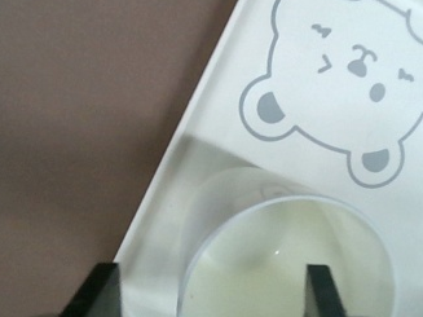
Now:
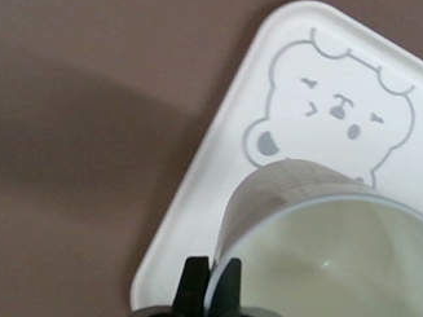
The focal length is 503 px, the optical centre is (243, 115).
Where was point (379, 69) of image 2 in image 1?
[409, 12]
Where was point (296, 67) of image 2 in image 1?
[305, 11]
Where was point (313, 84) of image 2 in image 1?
[327, 32]
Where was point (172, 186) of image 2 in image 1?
[150, 165]
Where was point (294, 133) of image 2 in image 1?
[303, 95]
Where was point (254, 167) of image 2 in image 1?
[254, 138]
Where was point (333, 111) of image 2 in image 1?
[351, 67]
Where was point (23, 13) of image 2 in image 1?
out of view
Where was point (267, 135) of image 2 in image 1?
[269, 97]
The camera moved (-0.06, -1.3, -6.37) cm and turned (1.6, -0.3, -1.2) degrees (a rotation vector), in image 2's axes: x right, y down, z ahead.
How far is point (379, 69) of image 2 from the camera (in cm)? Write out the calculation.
Same point in image 1: (409, 12)
Lens distortion: small
With the camera's turn undone = (409, 12) rotated by (-1.6, 0.3, 1.2) degrees = (413, 30)
Disparity in y = 30 - 69 = -39 px
Pixels from centre = 30 - 115 = -85 px
Depth = (focal length × move down - pixels from centre × move ahead) / disparity = (503 × (-1.3) - (-85) × (-6.37)) / (-39) = (-653.9 - 541.45) / (-39) = -1195.35 / (-39) = 30.6 cm
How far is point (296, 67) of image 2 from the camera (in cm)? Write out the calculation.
Same point in image 1: (305, 11)
Lens distortion: small
With the camera's turn undone = (305, 11) rotated by (-1.6, 0.3, 1.2) degrees = (309, 27)
Disparity in y = 27 - 67 = -40 px
Pixels from centre = 27 - 115 = -88 px
Depth = (focal length × move down - pixels from centre × move ahead) / disparity = (503 × (-1.3) - (-88) × (-6.37)) / (-40) = (-653.9 - 560.56) / (-40) = -1214.46 / (-40) = 30.4 cm
